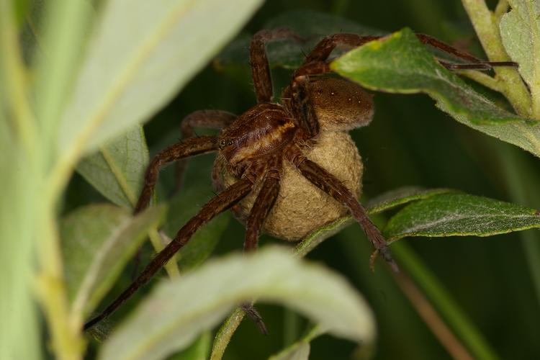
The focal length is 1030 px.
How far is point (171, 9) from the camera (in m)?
0.06
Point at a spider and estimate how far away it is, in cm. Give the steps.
Location: (280, 152)
Edge pixels: (84, 325), (430, 37)
Size in the image = √((430 - 84)² + (325 - 37)²) = 450 px
Real size ≈ 4.7 cm
Depth = focal length × real size / size in the image = 1030 × 4.7 / 450 = 10.8 cm
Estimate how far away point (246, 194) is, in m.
0.11
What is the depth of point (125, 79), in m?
0.06
